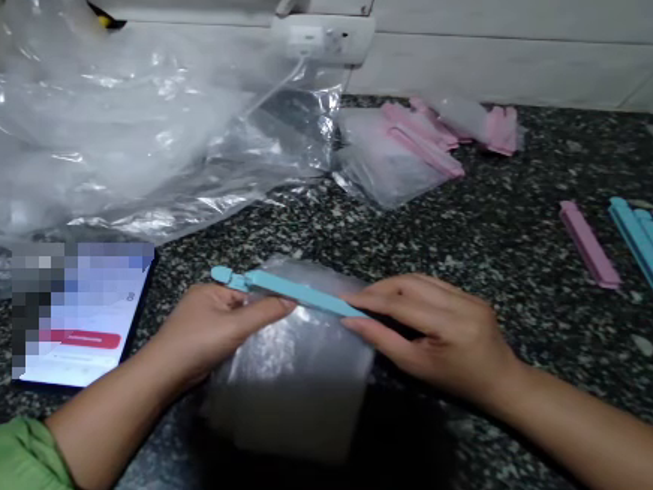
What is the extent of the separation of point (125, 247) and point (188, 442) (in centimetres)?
20.5

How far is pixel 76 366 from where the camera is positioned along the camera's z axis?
31.5 centimetres

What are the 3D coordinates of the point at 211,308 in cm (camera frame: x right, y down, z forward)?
(-7.5, 5.5, 30.3)

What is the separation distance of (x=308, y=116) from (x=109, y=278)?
11.43 inches

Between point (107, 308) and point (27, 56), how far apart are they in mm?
330

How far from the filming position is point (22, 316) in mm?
340

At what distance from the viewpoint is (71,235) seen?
394 mm

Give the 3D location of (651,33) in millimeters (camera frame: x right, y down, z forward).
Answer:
(338, -306, 588)

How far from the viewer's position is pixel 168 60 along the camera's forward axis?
1.774 ft

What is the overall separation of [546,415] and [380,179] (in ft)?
0.976

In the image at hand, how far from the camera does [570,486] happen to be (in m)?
0.353

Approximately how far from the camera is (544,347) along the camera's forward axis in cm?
42.1

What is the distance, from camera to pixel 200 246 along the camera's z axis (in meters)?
0.421

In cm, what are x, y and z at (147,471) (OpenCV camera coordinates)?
(-11.3, 18.8, 29.4)

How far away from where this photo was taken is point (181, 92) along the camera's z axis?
45.9 cm

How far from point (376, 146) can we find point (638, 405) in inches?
14.02

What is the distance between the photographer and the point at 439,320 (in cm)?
31.2
